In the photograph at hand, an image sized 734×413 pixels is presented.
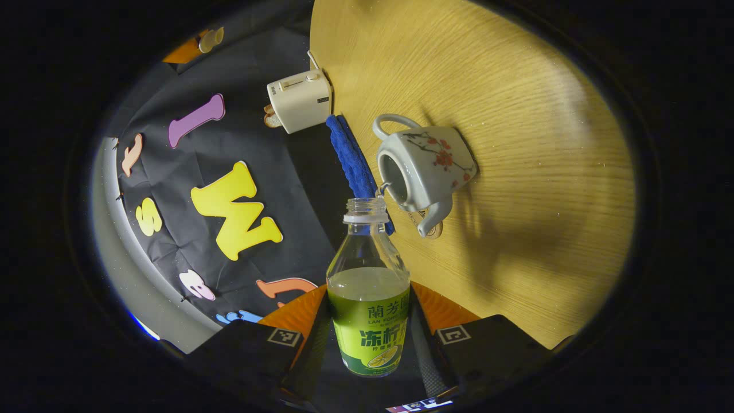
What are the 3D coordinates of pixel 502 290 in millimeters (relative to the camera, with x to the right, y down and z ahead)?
(140, 95, 132)

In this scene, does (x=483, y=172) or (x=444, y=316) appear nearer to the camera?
(x=444, y=316)

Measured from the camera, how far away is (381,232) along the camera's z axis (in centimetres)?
11.2

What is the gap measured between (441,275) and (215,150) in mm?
768

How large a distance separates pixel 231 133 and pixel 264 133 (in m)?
0.135

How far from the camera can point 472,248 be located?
167 mm

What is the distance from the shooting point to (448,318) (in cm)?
7.5

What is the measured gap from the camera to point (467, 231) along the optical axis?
6.53 inches

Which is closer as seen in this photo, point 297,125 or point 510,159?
point 510,159

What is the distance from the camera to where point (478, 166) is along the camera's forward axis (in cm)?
11.8

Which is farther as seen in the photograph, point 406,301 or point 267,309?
point 267,309

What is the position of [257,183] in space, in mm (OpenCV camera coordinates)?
(-346, -92, 509)

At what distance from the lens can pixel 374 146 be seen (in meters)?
0.302

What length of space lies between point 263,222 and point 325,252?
0.239 meters

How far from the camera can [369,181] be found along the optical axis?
1.214 ft

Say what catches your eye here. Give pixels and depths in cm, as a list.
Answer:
- wooden table [516,172]: 8.6 cm

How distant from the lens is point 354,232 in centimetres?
11.1

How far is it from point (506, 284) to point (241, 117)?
79.7 centimetres
